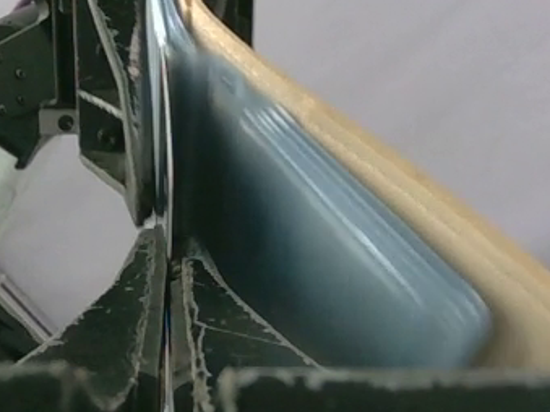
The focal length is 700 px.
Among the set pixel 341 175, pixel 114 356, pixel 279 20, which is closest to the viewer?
pixel 114 356

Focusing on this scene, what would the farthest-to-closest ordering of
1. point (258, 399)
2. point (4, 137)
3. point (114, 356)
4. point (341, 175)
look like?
point (4, 137) > point (341, 175) > point (114, 356) > point (258, 399)

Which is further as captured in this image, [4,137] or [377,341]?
[4,137]

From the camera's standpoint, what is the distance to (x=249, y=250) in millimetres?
128

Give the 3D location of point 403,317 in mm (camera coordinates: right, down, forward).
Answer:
(17, 15, 99)

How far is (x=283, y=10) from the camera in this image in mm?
665

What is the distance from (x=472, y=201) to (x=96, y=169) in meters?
0.568

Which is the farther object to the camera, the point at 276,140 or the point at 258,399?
the point at 276,140

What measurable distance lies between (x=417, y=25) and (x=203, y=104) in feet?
1.894

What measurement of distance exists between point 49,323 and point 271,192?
2.473ft

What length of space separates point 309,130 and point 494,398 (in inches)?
2.94

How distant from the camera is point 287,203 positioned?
11.4 cm

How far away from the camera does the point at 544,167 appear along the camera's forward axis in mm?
719

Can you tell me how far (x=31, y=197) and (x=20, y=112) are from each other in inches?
16.97

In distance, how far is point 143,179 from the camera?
0.175 m

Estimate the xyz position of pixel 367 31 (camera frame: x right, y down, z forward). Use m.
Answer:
(0.085, -0.165, 0.671)

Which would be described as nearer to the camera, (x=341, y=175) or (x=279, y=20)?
(x=341, y=175)

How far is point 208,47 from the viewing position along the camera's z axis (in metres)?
0.124

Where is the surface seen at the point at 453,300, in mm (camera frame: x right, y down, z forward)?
(22, 12, 93)

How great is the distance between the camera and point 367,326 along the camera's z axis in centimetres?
10.5

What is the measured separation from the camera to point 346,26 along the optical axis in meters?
0.669

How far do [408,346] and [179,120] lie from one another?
2.45 inches

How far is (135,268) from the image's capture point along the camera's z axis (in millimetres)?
115
